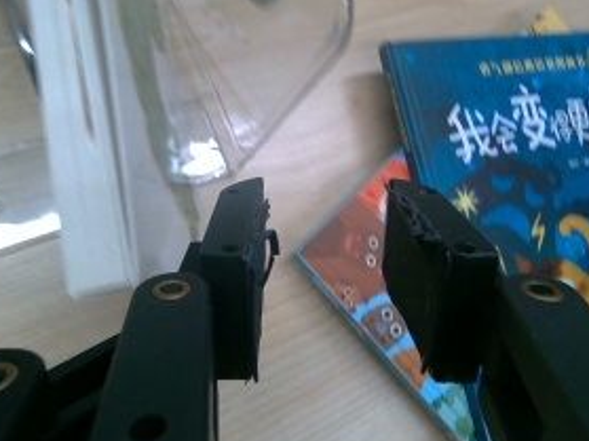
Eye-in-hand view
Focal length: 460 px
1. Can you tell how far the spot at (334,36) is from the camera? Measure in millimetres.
Somewhere near 134 millimetres.
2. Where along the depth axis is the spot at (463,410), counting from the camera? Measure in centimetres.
25.0 centimetres.
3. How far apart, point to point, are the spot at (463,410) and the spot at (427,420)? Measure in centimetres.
Just about 2.4 centimetres.
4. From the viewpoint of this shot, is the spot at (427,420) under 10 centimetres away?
no
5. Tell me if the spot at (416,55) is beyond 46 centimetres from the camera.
no
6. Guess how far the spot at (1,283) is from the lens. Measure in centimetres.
I'd say 20.5 centimetres.
